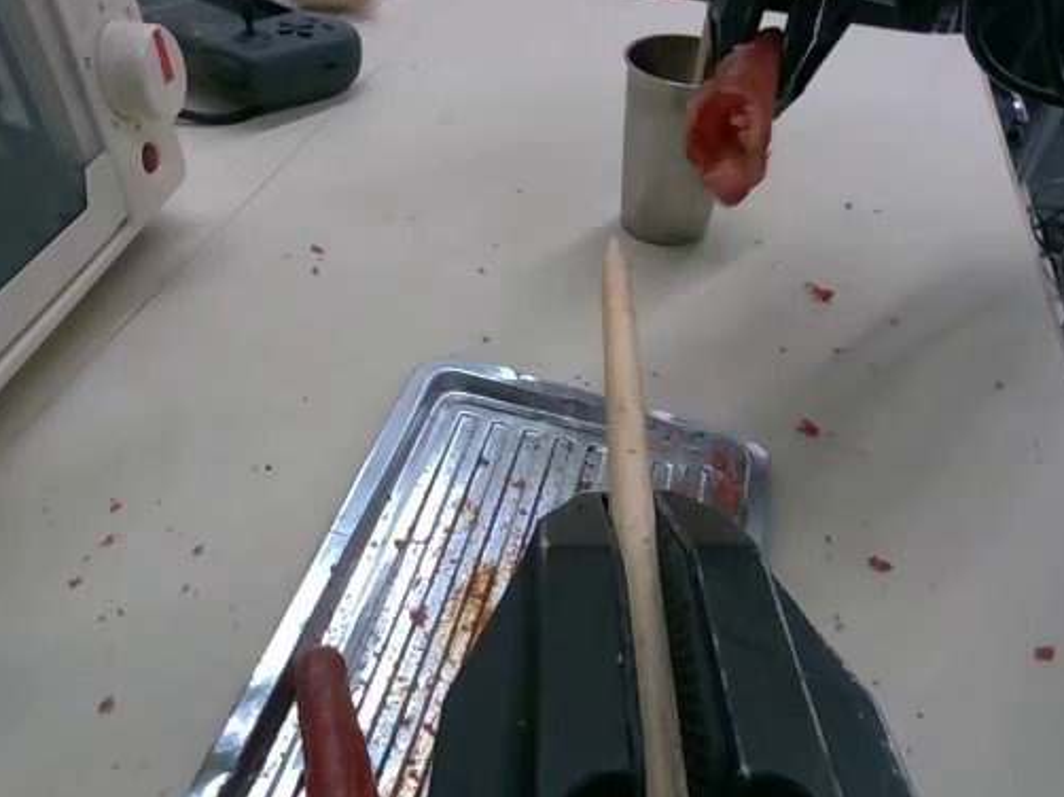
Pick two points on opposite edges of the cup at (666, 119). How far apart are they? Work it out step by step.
Real size ≈ 9.7 cm
Edges: (666, 34), (666, 244)
Size in pixels = 244 - 34 = 210 px
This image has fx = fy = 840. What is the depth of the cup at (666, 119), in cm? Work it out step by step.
Depth = focal length × real size / size in pixels = 840 × 9.7 / 210 = 38.8 cm
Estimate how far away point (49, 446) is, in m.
0.304
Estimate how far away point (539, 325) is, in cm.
37.0
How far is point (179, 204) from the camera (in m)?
0.423
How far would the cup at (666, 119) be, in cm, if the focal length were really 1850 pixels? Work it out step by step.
Depth = focal length × real size / size in pixels = 1850 × 9.7 / 210 = 85.5 cm
